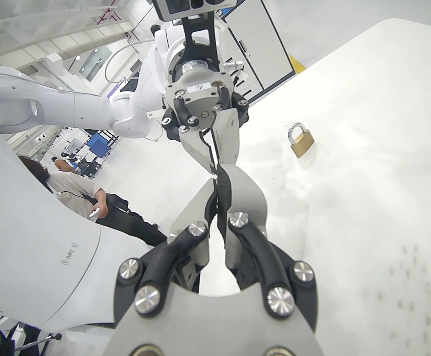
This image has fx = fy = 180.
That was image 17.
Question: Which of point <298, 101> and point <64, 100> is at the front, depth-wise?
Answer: point <64, 100>

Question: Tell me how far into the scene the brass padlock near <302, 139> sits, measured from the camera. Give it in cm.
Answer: 33.9 centimetres

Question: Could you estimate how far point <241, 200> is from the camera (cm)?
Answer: 9.6 centimetres

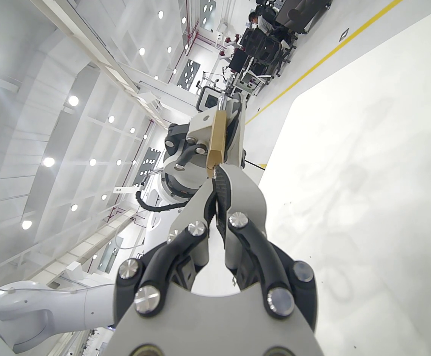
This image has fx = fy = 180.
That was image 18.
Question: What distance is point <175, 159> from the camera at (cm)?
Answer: 19.2 centimetres

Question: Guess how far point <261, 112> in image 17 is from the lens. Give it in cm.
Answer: 55.0 centimetres

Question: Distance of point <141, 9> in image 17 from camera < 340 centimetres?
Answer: no

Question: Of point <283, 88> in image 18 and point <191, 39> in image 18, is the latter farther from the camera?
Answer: yes

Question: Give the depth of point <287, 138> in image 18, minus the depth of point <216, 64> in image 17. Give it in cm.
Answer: 34.9 centimetres

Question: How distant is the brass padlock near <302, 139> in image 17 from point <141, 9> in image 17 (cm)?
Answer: 704.9 centimetres

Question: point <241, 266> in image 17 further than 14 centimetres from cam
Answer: no

